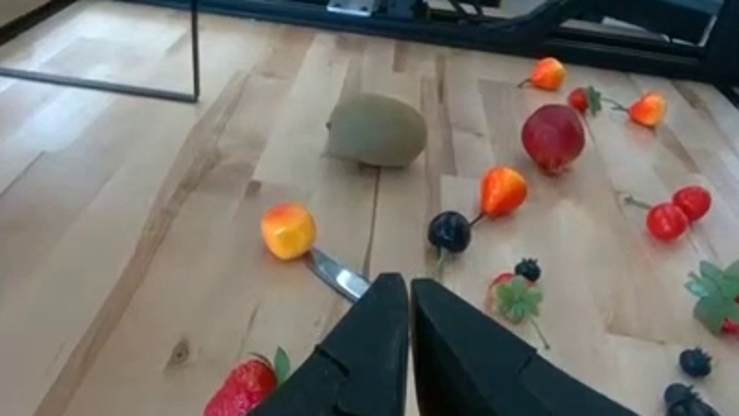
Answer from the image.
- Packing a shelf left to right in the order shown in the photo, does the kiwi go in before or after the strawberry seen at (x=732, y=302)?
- Before.
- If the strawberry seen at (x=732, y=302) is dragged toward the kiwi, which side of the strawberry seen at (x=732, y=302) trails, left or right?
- Right.
